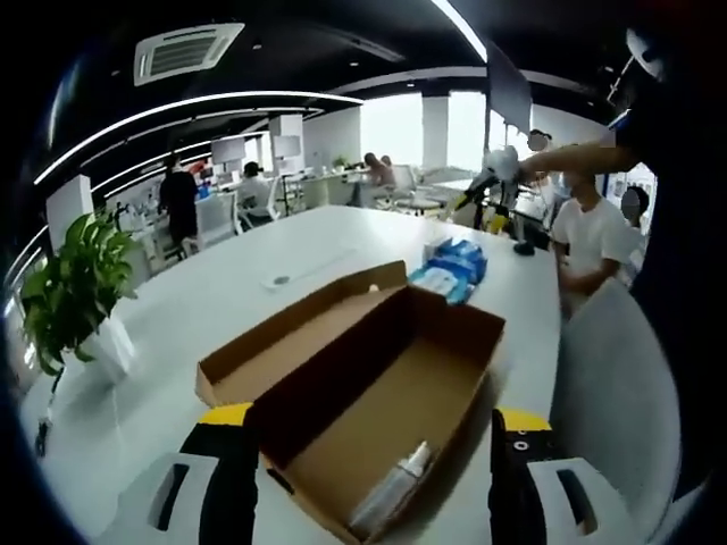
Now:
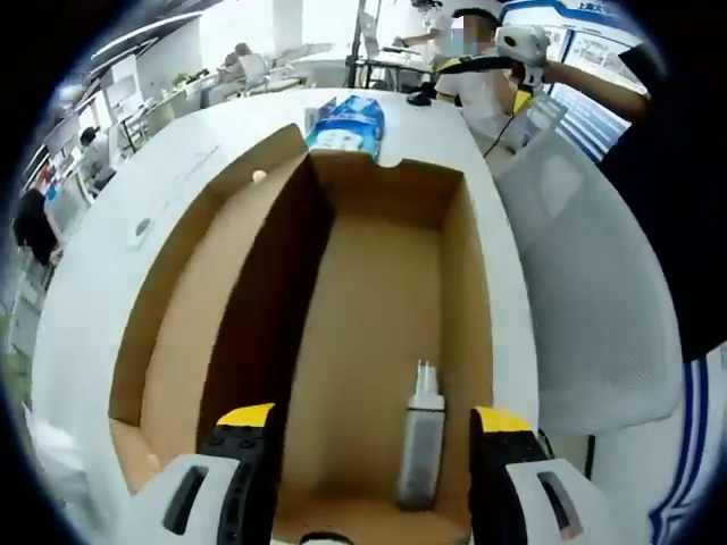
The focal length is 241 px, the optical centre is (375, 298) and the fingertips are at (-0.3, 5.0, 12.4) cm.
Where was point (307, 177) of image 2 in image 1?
[401, 301]
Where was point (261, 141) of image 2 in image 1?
[381, 265]
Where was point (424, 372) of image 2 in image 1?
[420, 450]
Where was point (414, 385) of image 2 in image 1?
[409, 454]
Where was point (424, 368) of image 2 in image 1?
[421, 447]
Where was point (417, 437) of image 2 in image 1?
[389, 486]
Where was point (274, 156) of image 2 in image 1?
[386, 279]
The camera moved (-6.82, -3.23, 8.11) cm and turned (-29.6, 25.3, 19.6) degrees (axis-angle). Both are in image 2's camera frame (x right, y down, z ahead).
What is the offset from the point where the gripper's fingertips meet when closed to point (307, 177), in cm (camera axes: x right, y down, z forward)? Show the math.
Same point in image 1: (401, 301)
Lens distortion: too large to triangulate
Depth ≈ 20.3 cm
Right of the camera ≈ -6.6 cm
Down from the camera ≈ -11.6 cm
Offset = (right, down, depth) - fingertips = (-6.6, -11.6, 20.3) - (-0.3, 5.0, 12.4) = (-6.3, -16.6, 7.9) cm
Between the fingers? no
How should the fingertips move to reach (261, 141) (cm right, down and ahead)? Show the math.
Same point in image 1: (381, 265)
Lens distortion: too large to triangulate
Depth ≈ 19.5 cm
Right of the camera ≈ -12.2 cm
Down from the camera ≈ -16.8 cm
Offset = (right, down, depth) - fingertips = (-12.2, -16.8, 19.5) - (-0.3, 5.0, 12.4) = (-11.9, -21.8, 7.1) cm
Between the fingers? no
